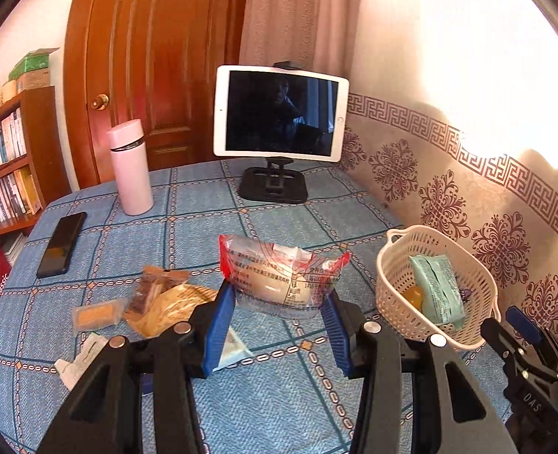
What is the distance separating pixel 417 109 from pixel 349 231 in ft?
0.95

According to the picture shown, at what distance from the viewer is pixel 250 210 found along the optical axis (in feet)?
1.30

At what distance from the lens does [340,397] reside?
0.17m

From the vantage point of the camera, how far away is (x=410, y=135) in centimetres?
38.5

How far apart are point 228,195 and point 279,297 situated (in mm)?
360

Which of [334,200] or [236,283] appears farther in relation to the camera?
[334,200]

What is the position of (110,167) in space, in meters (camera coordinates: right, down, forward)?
(-0.754, -0.268, 0.793)

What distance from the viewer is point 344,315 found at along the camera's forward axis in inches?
3.33

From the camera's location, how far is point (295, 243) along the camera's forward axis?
1.111 feet

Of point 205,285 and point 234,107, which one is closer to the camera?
point 205,285

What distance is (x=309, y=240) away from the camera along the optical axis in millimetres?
349

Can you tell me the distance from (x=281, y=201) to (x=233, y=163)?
203mm

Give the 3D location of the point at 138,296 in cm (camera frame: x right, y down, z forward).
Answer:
(-15.9, 7.9, 21.5)

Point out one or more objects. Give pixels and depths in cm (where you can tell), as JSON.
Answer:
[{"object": "panelled wooden door", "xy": [159, 73], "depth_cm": 66.4}, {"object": "blue tablecloth", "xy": [278, 410], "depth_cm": 15.4}, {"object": "clear red-edged snack packet", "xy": [284, 277]}, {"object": "white basket", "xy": [389, 280]}, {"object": "stand", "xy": [274, 187], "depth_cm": 43.3}, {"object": "wooden bookshelf", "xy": [8, 158]}]

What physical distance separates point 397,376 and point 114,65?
43.47 inches

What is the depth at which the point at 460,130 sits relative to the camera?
0.817 ft

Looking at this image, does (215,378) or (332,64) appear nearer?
(215,378)

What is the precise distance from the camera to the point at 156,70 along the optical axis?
2.131 ft
